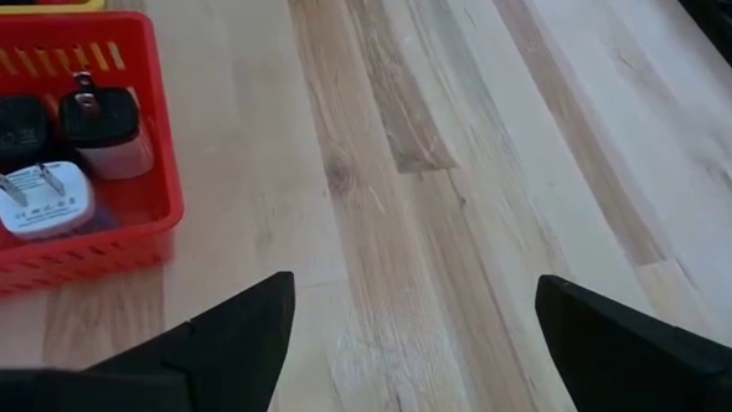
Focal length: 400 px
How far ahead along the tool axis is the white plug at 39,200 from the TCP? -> Roughly 54 millimeters.
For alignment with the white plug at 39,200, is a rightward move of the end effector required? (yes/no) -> No.
